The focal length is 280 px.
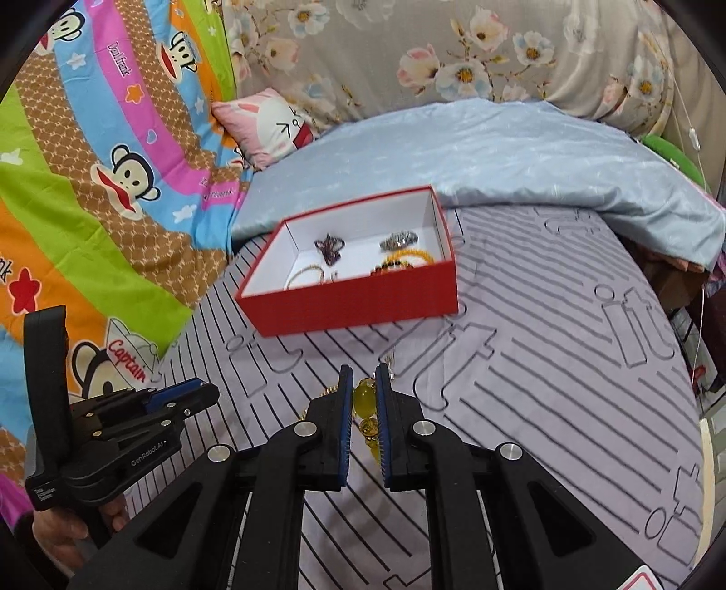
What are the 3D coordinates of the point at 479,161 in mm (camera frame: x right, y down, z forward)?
(221, -277, 458)

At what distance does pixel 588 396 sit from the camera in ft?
0.537

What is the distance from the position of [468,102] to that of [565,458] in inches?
45.18

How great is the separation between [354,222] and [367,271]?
92 millimetres

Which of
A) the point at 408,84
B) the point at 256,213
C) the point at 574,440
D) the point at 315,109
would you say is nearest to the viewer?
the point at 574,440

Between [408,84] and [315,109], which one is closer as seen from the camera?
[408,84]

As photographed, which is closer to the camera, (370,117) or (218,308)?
(218,308)

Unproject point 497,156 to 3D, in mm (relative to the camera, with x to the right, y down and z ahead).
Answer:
(265, -296, 458)

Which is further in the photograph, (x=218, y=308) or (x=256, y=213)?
(x=256, y=213)

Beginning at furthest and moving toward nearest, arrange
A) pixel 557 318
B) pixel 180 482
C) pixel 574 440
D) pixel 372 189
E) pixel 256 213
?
1. pixel 256 213
2. pixel 372 189
3. pixel 557 318
4. pixel 574 440
5. pixel 180 482

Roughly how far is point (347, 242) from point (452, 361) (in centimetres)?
26.0

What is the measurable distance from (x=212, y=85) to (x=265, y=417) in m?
1.097

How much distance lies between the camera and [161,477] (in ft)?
0.683

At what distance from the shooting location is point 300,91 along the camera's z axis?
2.999ft

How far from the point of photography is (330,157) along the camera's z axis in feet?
2.353

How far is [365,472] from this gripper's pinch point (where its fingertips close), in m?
0.107

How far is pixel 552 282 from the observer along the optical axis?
0.833 ft

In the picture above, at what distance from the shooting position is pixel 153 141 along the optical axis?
0.476 metres

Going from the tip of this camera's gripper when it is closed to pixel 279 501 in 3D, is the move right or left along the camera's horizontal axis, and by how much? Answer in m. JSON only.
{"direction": "left", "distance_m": 0.020}

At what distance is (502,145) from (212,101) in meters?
0.963

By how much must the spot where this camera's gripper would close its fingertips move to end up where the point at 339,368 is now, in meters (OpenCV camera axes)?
(-0.025, 0.023, 0.134)

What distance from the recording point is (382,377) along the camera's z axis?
108mm

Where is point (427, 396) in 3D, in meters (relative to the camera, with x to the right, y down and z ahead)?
(0.051, 0.075, 0.218)

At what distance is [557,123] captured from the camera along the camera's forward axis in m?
0.627

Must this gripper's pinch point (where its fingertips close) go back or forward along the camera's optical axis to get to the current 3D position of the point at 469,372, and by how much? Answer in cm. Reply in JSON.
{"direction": "forward", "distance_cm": 9.2}

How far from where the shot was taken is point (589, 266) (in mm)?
251

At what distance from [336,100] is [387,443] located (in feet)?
4.111
